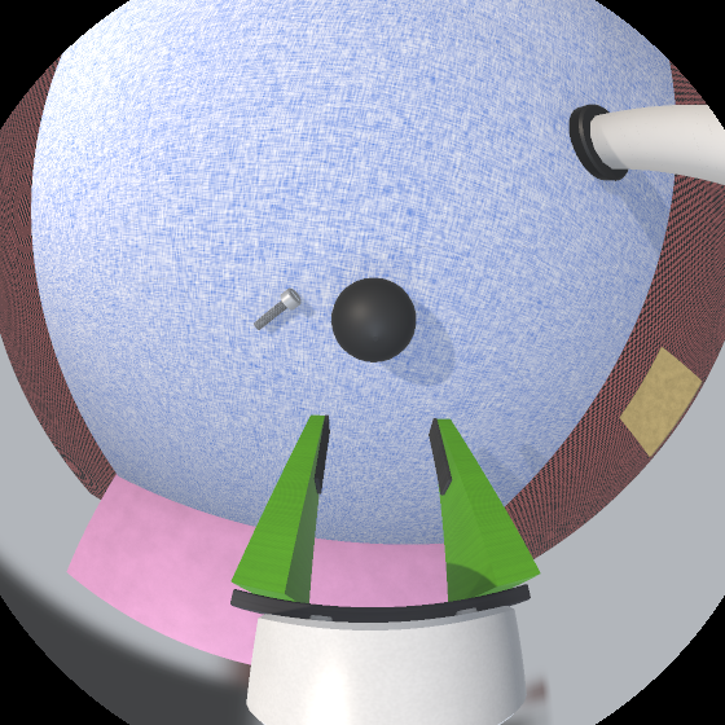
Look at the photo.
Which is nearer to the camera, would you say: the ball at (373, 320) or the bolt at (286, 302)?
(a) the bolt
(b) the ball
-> b
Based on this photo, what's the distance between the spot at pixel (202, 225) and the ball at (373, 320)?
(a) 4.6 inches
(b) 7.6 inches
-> b
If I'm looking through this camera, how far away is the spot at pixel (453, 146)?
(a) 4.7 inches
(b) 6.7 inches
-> b
